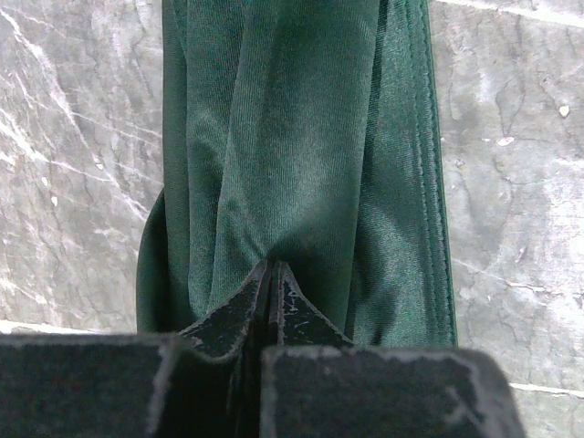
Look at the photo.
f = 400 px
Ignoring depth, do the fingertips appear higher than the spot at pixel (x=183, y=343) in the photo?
Yes.
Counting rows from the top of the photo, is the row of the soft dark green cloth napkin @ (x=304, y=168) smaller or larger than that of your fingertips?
The row number is smaller for the soft dark green cloth napkin @ (x=304, y=168).
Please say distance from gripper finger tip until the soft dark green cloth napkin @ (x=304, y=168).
My estimate: 3.9 cm.
